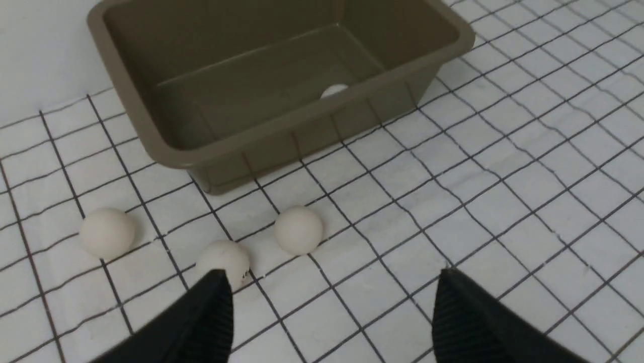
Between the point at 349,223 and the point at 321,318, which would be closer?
the point at 321,318

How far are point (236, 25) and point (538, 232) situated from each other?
0.37 m

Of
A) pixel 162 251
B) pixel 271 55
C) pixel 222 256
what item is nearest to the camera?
pixel 222 256

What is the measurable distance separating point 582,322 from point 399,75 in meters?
0.24

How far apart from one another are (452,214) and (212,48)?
0.31 metres

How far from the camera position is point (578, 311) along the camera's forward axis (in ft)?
1.19

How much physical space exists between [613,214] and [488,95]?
6.81 inches

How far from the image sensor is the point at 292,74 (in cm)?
51.1

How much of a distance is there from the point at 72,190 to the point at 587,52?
589 mm

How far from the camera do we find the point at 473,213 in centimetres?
41.3

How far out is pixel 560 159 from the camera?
1.486ft

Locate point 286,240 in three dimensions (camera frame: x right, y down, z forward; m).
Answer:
(-0.031, 0.043, 0.366)

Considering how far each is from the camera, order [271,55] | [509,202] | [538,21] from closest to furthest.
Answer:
[509,202] → [271,55] → [538,21]

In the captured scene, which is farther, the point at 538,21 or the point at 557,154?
the point at 538,21

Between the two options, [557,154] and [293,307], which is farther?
[557,154]

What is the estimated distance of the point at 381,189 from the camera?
425 millimetres

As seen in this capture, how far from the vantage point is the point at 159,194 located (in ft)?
1.36

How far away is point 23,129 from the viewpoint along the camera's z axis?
1.498ft

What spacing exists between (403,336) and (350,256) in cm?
7.6

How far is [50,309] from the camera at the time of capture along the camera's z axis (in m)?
0.35

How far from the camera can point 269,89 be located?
1.626 feet

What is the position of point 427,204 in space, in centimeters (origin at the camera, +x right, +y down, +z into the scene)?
(9.5, 1.6, 41.7)

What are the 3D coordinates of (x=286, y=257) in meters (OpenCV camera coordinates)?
(-0.032, 0.059, 0.381)
